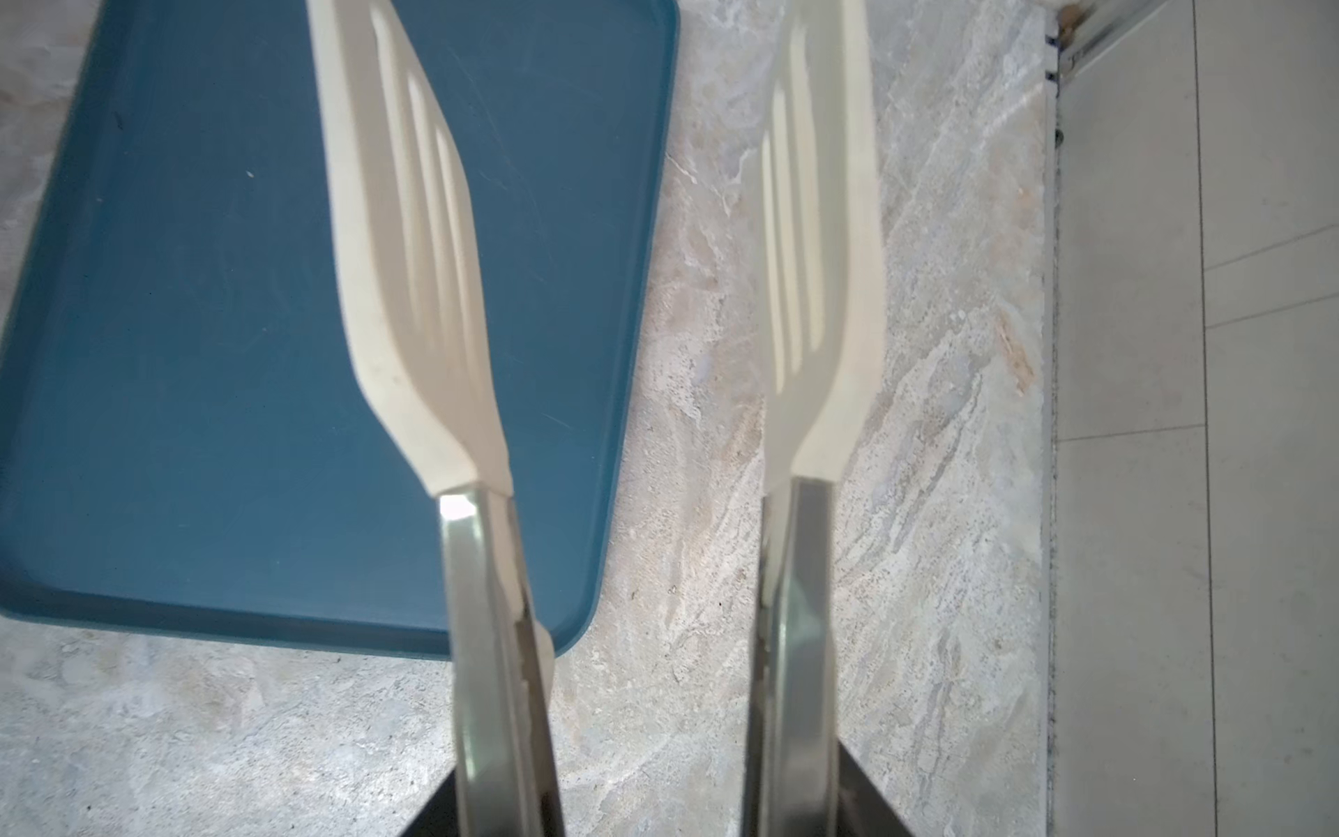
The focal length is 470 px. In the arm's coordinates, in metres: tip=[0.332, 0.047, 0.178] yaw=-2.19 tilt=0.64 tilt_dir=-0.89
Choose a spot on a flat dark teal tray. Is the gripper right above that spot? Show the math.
Flat dark teal tray: at (182, 363)
Going straight down, the gripper lands at: (582, 600)
Error right in the picture ≈ -0.189 m
Error up in the picture ≈ 0.108 m
Picture right, in the arm's axes = (cos(yaw), sin(yaw)) = (cos(-2.19), sin(-2.19)) = (-0.580, -0.814)
Picture up, in the arm's axes = (-sin(yaw), cos(yaw)) = (0.814, -0.580)
Move = error right · picture right + error up · picture up = -0.189 · (-0.580, -0.814) + 0.108 · (0.814, -0.580) = (0.198, 0.091) m
New position = tip + move = (0.332, 0.047) + (0.198, 0.091) = (0.530, 0.138) m
Distance to move = √(0.198² + 0.091²) = 0.218 m
Lined up (within 0.02 m)? 0.218 ≥ 0.02, so no
